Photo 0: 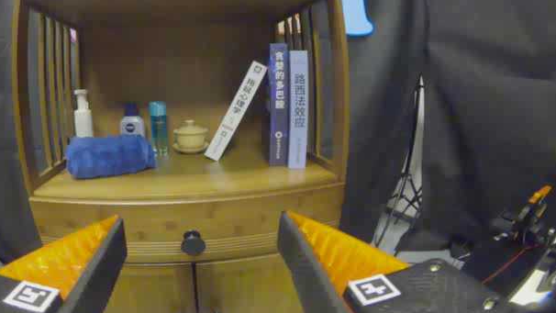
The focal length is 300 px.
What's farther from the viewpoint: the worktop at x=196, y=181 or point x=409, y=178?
I'd go with point x=409, y=178.

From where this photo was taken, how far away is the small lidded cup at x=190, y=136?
68.0cm, roughly.

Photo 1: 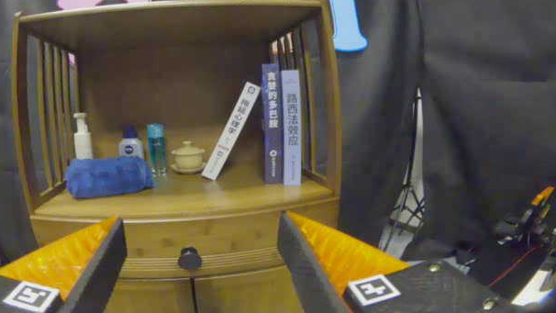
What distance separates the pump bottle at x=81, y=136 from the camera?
Estimated at 60.9cm.

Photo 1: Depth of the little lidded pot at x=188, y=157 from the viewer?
About 69.7cm.

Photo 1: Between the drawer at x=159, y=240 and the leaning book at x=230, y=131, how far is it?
31.0cm or so.

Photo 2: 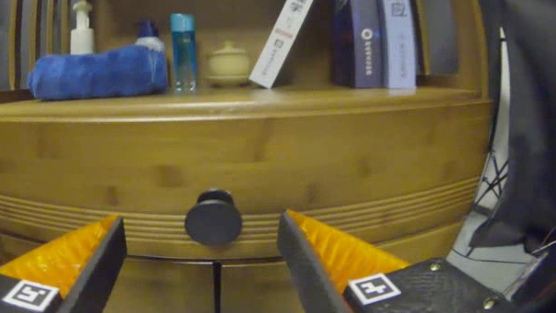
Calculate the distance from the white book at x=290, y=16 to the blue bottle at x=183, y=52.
~19.5cm

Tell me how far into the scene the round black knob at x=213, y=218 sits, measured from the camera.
Its depth is about 20.7cm.

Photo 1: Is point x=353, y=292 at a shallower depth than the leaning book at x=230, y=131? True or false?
true

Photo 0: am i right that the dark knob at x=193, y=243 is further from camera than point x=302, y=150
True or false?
false

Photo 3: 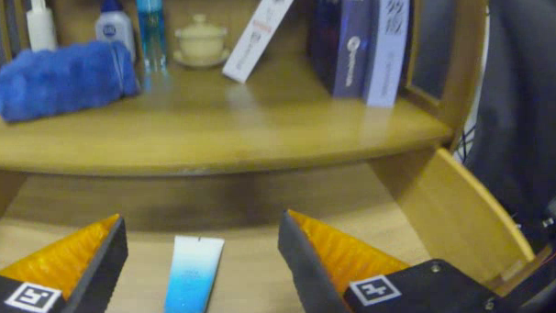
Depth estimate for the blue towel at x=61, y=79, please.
The depth is 24.2cm.

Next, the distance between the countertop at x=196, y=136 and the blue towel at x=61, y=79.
16.4cm

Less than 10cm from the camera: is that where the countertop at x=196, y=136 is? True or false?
false

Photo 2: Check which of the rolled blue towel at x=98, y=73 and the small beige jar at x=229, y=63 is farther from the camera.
The small beige jar sits farther back.

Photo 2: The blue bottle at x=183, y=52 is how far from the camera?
Its depth is about 44.8cm.

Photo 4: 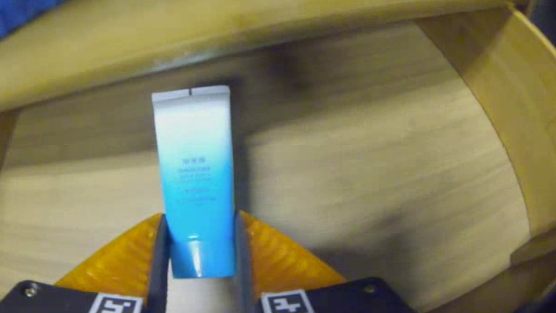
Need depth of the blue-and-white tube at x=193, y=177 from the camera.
About 13.6cm from the camera.

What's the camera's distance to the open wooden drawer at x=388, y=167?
Depth: 20.8cm.

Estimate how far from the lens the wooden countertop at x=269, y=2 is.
It's about 14.2cm away.

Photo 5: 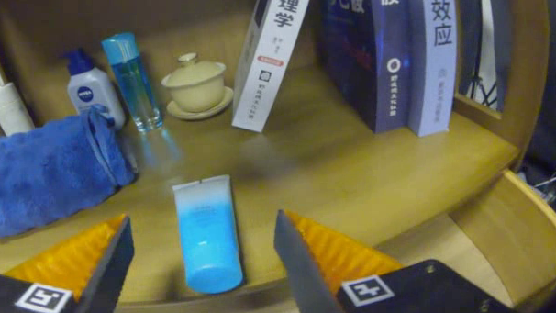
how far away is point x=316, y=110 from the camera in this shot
I'd say 34.9cm.

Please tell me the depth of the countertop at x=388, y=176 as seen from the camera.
Somewhere near 23.5cm.

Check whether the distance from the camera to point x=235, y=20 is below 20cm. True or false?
false

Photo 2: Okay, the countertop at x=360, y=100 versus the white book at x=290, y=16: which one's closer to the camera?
Closer: the countertop

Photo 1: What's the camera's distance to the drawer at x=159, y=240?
I'd estimate 45.7cm.

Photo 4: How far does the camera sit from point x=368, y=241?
About 18.2cm from the camera.

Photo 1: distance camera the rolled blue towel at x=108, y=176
The camera is 50.9cm from the rolled blue towel at x=108, y=176.

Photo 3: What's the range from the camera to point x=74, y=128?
I'd estimate 24.3cm.

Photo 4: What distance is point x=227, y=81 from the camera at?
26.0cm from the camera.

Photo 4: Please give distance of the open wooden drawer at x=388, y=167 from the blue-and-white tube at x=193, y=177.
It comes to 13.9cm.

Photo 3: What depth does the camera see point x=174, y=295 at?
Looks like 21.1cm.

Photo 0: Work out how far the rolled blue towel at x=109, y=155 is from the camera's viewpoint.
49.6cm.

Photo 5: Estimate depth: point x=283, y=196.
Around 23.6cm.

